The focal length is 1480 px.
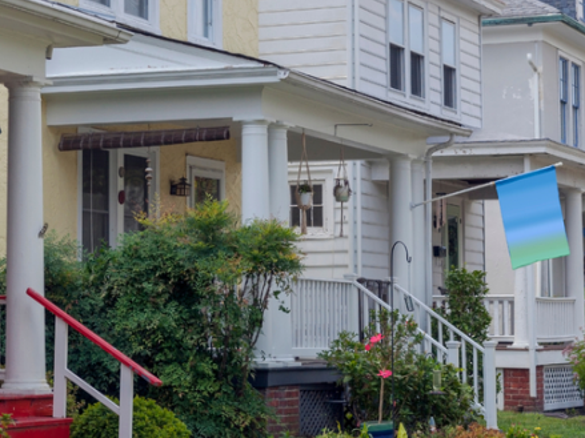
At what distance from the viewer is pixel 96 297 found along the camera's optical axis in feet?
47.9

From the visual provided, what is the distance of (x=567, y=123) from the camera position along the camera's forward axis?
29747 mm

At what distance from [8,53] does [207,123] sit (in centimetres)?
436

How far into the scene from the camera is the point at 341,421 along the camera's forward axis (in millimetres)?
17185

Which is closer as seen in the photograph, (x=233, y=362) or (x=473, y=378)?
(x=233, y=362)

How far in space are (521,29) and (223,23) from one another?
1054 cm

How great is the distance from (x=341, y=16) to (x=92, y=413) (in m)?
12.0

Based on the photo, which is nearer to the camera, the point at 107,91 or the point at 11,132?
the point at 11,132

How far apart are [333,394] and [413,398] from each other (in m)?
0.97

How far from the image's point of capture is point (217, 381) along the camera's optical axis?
14.8 metres

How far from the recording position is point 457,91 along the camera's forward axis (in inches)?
1042

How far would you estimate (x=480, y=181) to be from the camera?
27.3 metres

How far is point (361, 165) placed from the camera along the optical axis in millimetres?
23999

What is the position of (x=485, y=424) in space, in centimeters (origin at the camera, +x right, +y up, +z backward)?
(222, -237, -1762)

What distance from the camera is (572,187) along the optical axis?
27.2 m

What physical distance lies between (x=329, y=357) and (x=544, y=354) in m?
9.18

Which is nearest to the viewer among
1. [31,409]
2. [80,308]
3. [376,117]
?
[31,409]

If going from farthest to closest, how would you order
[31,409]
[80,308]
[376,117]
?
1. [376,117]
2. [80,308]
3. [31,409]

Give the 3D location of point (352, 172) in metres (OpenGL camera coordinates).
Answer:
(0.95, 0.74, -23.76)

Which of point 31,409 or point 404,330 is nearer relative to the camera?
point 31,409

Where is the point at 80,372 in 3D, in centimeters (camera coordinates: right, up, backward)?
(-206, -149, -1442)

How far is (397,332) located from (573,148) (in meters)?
10.9

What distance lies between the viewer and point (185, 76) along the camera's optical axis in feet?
50.6
